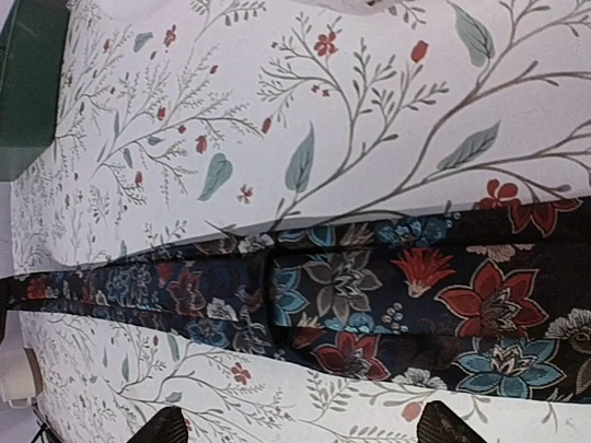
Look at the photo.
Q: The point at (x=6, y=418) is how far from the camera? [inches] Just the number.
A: 22.3
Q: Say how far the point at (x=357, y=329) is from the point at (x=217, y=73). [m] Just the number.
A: 0.164
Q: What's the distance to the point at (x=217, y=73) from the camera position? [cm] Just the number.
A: 21.0
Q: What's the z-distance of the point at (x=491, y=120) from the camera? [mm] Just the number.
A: 122
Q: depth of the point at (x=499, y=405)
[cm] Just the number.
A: 11.8
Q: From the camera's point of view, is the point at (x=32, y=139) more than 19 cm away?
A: yes
